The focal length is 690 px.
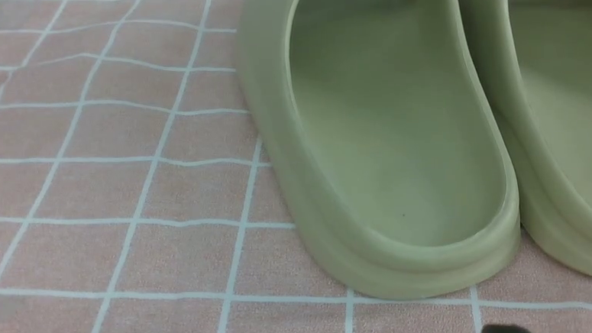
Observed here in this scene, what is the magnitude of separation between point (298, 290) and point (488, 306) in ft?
0.244

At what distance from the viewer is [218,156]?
0.339 metres

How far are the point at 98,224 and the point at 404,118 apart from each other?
147mm

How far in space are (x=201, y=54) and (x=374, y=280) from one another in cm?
20.3

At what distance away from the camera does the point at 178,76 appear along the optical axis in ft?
1.282

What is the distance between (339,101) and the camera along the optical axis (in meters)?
0.339

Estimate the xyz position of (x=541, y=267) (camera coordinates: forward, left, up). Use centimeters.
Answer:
(27.3, -9.9, -4.1)

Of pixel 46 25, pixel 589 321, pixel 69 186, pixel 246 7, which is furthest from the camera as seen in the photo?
pixel 46 25

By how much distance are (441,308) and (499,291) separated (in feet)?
0.082

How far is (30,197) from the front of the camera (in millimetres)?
324

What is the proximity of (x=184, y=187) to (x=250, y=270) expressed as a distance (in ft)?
0.202

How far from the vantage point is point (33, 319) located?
10.73 inches

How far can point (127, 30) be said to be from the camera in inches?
16.92

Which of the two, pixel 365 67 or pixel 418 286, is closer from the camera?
pixel 418 286

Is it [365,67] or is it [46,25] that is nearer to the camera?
[365,67]

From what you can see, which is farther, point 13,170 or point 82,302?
point 13,170

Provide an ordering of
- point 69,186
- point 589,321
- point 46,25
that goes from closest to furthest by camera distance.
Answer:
point 589,321 < point 69,186 < point 46,25

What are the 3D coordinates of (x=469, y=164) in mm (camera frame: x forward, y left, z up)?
(286, -72, 1)

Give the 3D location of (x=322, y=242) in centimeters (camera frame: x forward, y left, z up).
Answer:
(27.0, -1.1, -3.0)

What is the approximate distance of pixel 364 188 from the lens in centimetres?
28.8

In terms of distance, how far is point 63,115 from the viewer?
369 millimetres

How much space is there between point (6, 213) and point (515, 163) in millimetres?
226

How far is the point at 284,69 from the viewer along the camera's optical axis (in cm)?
30.2
